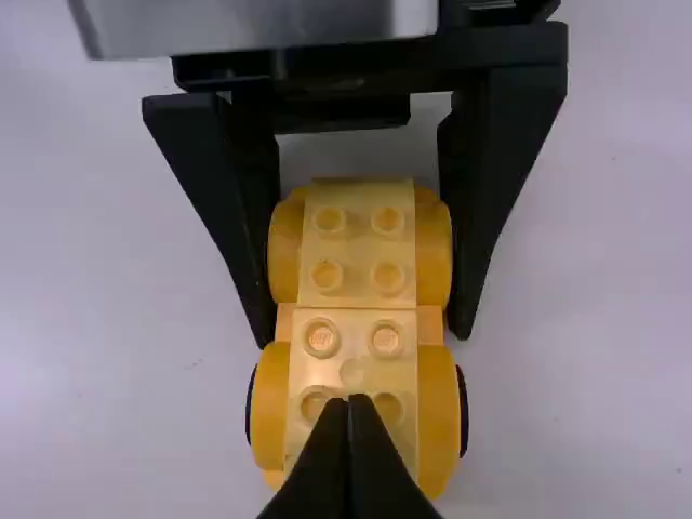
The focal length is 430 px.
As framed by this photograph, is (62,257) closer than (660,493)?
No

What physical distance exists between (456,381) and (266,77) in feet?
0.30

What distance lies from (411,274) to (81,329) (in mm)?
126

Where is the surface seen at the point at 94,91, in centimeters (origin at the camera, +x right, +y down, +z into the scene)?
(-12.1, -8.3, 20.1)

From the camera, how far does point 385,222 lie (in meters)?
0.12

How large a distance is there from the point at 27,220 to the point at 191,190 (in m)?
0.12

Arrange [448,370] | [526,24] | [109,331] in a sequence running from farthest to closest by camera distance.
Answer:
[109,331] > [448,370] > [526,24]

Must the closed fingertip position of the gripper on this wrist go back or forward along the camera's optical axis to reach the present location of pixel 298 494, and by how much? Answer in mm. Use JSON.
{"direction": "back", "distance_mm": 39}

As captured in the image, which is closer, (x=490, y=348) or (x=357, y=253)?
(x=357, y=253)

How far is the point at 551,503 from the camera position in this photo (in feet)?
0.42

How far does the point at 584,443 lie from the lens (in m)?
0.13

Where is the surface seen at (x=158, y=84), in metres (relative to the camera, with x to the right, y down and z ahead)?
(-0.090, -0.085, 0.200)

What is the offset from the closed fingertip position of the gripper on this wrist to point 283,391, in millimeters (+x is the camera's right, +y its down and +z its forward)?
(-18, -1, 18)

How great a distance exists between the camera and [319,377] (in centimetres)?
10.8

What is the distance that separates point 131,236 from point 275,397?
10.1 centimetres

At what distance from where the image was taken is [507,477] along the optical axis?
131mm

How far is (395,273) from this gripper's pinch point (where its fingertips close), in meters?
0.04

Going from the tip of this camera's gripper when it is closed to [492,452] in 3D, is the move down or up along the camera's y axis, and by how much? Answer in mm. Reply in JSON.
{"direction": "down", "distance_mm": 25}

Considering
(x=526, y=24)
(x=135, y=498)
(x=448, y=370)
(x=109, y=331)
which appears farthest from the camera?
(x=109, y=331)

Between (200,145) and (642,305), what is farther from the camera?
(642,305)

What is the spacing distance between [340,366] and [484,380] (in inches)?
2.35

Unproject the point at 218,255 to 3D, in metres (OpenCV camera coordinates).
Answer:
(-0.050, -0.003, 0.165)

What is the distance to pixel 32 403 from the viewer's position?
149 mm

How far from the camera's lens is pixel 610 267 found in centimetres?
15.3

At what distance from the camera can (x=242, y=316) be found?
0.509 feet

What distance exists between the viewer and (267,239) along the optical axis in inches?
5.03
